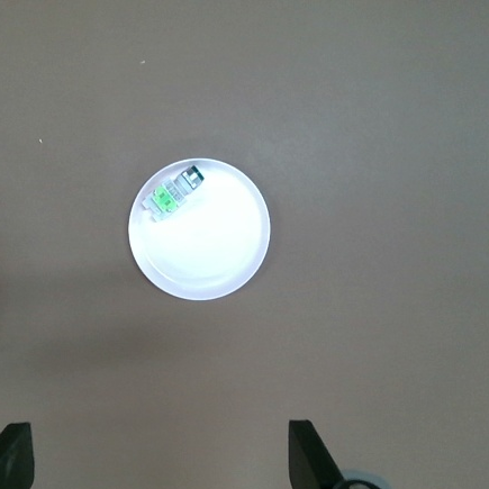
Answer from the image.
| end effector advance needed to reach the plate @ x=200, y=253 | 43.0 centimeters |
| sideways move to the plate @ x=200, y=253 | Right by 3.0 centimeters |
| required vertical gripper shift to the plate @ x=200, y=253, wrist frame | Up by 3.5 centimeters |
